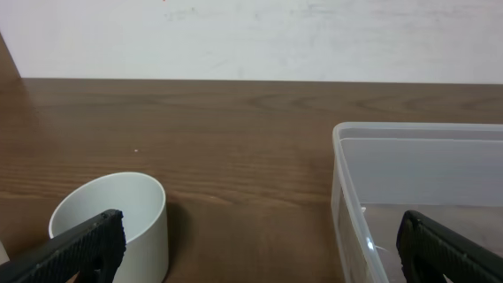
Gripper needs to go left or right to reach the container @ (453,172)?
right
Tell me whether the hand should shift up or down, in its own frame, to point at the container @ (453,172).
down
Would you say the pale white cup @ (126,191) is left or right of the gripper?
left
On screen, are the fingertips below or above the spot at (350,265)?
above
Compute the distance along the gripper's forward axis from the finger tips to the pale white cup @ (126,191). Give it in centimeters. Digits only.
12.7
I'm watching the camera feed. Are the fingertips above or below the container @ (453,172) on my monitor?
below
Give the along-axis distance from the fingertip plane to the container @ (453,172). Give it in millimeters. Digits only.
178
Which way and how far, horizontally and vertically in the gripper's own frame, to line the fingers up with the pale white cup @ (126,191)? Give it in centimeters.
11.3 left, 8.8 down
